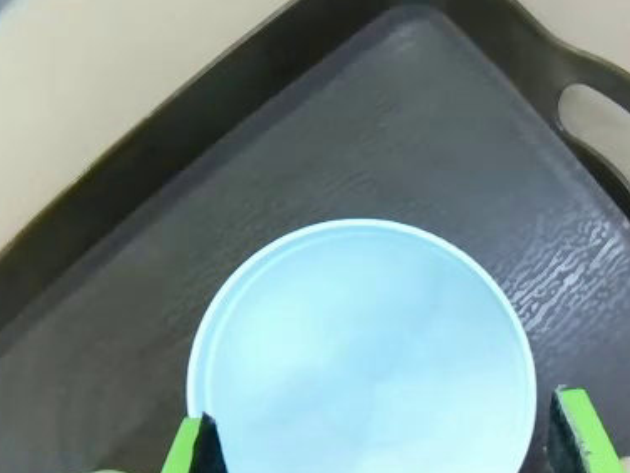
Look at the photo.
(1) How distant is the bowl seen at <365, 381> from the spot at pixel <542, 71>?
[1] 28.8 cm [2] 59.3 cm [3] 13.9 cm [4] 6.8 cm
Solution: [3]
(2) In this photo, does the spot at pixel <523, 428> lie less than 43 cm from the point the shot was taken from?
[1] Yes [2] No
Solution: [1]
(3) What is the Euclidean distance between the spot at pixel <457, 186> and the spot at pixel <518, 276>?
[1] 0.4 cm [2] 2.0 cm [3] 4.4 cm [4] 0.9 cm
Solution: [3]
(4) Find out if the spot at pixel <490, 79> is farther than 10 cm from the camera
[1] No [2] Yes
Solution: [2]
